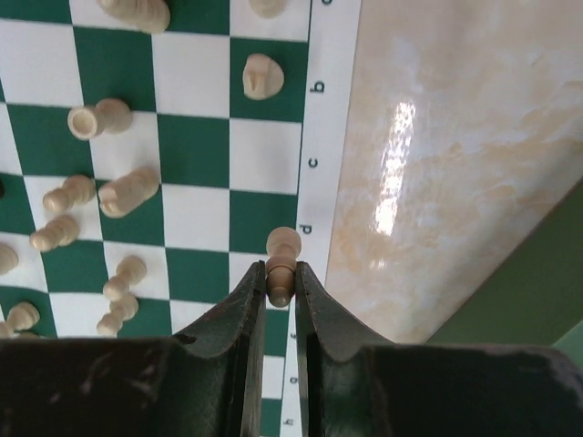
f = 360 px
Measured from the camera, pixel (357,183) is 18.8 cm away.
In camera coordinates, pixel (54,224) has a depth of 19.0 cm.
Pixel (207,292) sits 21.4 cm from the camera.
Pixel (330,210) lies at roughly 19.3 cm from the camera.
The photo places pixel (193,209) at a depth of 19.5 cm.
Between pixel (357,183) and pixel (163,236), the distance is 11.1 cm.
The actual distance between pixel (330,210) and pixel (207,292) is close to 8.9 cm.
The distance between the camera and pixel (163,236) comes out to 20.1 cm.
